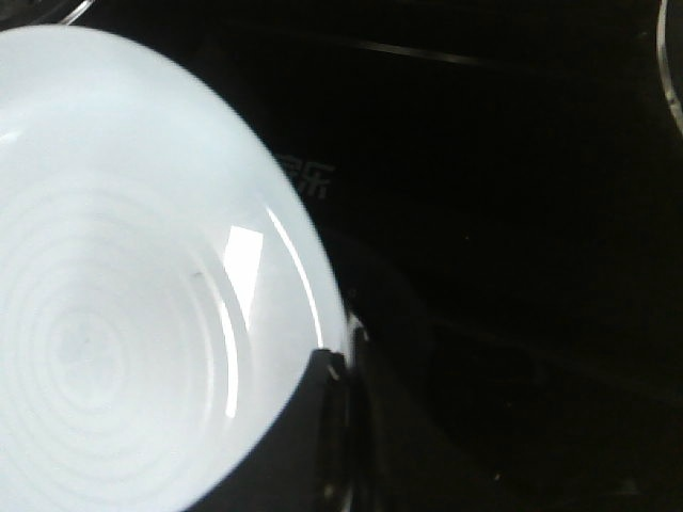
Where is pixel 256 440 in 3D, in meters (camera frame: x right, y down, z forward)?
(-0.020, 0.048, 0.129)

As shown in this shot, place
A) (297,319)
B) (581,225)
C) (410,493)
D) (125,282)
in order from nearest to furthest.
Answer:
(410,493), (297,319), (125,282), (581,225)

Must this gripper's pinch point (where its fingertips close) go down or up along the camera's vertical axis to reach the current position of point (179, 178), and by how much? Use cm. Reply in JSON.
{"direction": "up", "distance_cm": 5.0}

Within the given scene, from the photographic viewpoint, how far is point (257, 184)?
0.13 meters

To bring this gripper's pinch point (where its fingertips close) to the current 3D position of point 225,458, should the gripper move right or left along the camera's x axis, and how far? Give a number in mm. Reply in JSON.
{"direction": "left", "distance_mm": 34}

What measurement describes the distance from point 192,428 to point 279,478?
0.09 m

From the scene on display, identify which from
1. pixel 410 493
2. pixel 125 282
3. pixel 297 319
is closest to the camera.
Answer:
pixel 410 493

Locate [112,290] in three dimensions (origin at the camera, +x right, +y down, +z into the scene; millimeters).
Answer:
(-66, 14, 154)

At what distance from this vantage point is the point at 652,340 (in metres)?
0.18

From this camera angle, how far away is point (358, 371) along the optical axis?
9.9 centimetres

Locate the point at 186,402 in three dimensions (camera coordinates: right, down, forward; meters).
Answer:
(-0.042, 0.044, 0.148)

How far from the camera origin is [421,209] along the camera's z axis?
8.15 inches

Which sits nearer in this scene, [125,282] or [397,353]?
[125,282]

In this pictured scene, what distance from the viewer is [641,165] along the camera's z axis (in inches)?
7.49

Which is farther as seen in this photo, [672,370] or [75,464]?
[672,370]

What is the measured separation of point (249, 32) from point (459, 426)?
0.636ft

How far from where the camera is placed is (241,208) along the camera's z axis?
14.0 cm

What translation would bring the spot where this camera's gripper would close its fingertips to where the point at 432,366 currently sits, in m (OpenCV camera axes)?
(0.032, 0.013, 0.077)

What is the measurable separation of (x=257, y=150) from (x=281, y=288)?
36 mm

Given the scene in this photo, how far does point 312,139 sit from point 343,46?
0.147ft

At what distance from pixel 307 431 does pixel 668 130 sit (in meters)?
0.18

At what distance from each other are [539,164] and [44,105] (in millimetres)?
167

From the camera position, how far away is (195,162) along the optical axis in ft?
0.47

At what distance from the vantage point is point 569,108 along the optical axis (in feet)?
0.66

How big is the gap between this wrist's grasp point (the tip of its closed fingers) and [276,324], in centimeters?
3.1

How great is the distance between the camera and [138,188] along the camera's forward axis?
153mm

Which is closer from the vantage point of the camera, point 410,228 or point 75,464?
point 75,464
